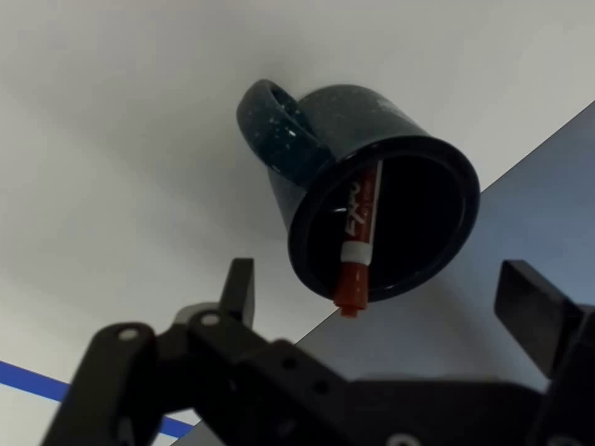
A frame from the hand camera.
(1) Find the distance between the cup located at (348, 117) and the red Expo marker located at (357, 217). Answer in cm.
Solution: Roughly 5.6 centimetres.
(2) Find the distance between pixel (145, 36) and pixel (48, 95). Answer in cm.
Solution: Roughly 6.3 centimetres.
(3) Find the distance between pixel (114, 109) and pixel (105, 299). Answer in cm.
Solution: Roughly 15.0 centimetres.
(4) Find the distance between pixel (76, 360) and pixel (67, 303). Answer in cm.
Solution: Roughly 6.4 centimetres.
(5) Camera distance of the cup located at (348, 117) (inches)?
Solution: 9.6 inches.
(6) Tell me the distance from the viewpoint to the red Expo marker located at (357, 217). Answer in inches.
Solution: The depth is 10.2 inches.
